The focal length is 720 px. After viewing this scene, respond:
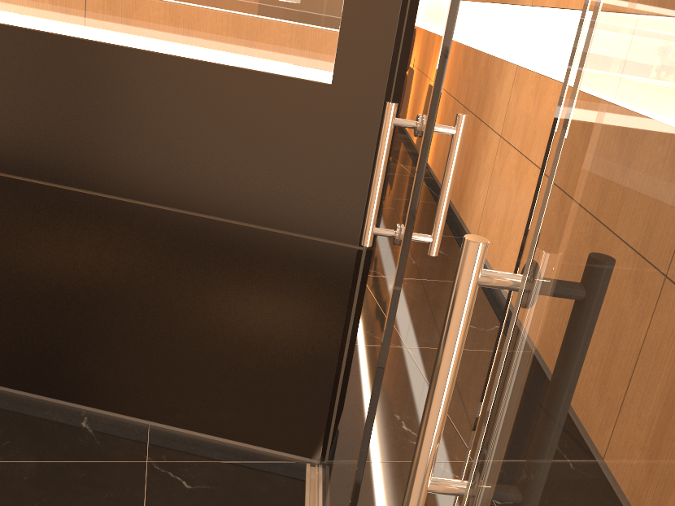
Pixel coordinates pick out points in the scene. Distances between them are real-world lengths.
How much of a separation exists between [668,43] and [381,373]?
1270 millimetres

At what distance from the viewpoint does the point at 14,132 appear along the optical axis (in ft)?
8.32

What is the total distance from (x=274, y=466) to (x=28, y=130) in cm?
152

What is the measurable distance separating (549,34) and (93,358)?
3.41 meters

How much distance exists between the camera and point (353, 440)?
1854 mm

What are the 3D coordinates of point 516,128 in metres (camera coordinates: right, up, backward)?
(1.23, 0.85, -4.95)

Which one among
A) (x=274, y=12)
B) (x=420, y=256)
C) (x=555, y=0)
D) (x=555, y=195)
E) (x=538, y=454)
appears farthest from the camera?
(x=420, y=256)

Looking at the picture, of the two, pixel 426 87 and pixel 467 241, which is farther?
pixel 426 87

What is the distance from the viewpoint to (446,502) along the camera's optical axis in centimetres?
272

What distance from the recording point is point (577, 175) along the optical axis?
1.80ft

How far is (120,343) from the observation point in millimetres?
2734

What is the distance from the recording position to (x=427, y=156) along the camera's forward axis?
147cm

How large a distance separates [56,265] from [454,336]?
2.28 meters

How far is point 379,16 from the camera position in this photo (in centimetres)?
222

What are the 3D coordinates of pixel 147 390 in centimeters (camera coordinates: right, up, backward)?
(-73, -53, -278)

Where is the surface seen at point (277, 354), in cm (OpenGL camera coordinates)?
(-22, -37, -264)

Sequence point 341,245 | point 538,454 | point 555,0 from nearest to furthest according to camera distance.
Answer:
1. point 538,454
2. point 341,245
3. point 555,0

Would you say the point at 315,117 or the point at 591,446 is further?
the point at 315,117

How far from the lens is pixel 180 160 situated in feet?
8.10

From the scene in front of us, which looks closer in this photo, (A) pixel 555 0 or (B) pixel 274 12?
(B) pixel 274 12

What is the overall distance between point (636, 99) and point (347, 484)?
1.55 m

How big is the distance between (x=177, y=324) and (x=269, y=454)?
0.64m

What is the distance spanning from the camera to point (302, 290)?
2.54 metres
